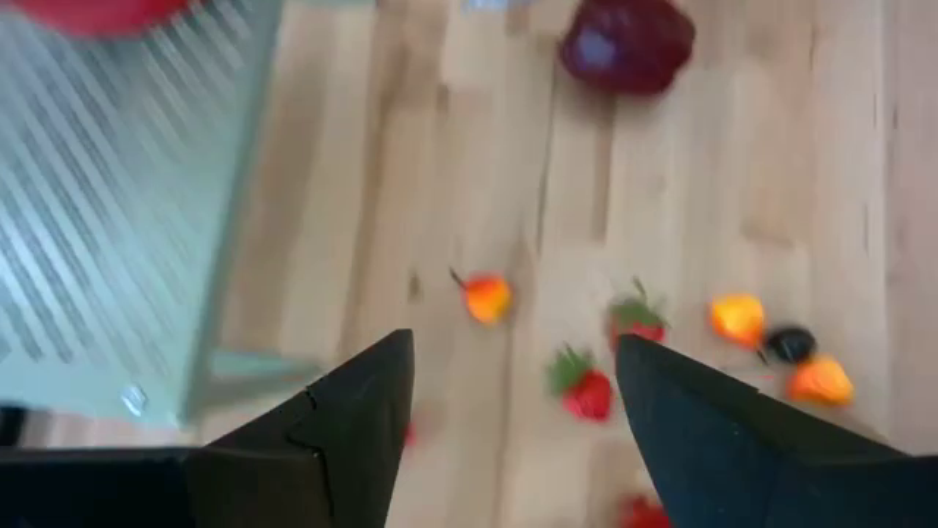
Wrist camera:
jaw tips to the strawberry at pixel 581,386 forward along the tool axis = 15.4 cm
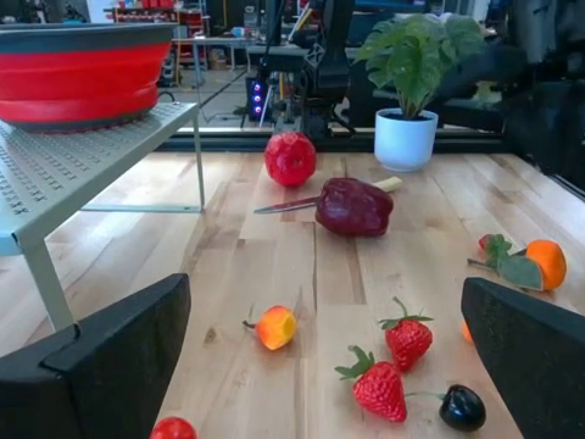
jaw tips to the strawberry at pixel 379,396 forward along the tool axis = 9.0 cm
